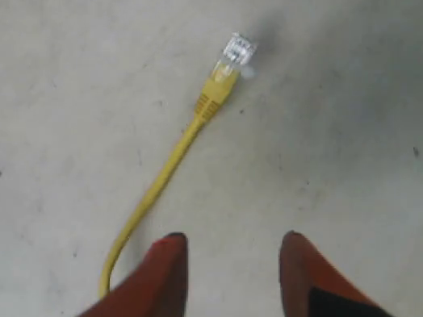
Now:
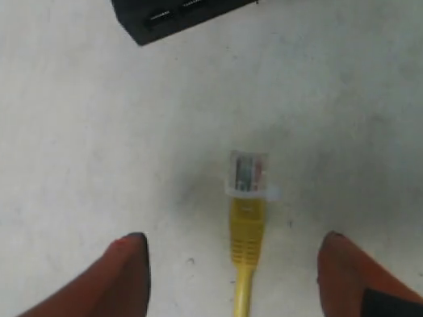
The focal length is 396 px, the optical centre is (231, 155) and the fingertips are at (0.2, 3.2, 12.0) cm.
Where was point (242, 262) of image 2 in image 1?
[199, 114]
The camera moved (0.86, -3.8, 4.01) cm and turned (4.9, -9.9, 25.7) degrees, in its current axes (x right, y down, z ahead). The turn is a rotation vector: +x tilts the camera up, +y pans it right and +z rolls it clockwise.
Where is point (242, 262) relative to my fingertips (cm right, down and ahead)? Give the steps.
Match in image 1: (199, 114)
Lens distortion: small
Without the rotation = (199, 114) rotated by (-4.9, 9.9, -25.7) degrees = (258, 150)
Parallax in y = 150 - 262 = -112 px
Pixels from centre = 150 - 155 = -5 px
Depth = (focal length * move down - pixels from centre * move ahead) / parallax = (396 * (-3.8) - (-5) * 4.01) / (-112) = (-1504.8 - (-20.05)) / (-112) = -1484.75 / (-112) = 13.3 cm
Right of the camera = (x - centre x) * depth / focal length = (242 - 231) * 13.3 / 396 = 0.4 cm
Down from the camera = (y - centre y) * depth / focal length = (262 - 155) * 13.3 / 396 = 3.6 cm
From the fingertips = (right, down, depth) - fingertips = (0.4, 3.6, 13.3) - (0.2, 3.2, 12.0) = (0.2, 0.4, 1.3) cm
Would the fingertips close on that exact spot? maybe
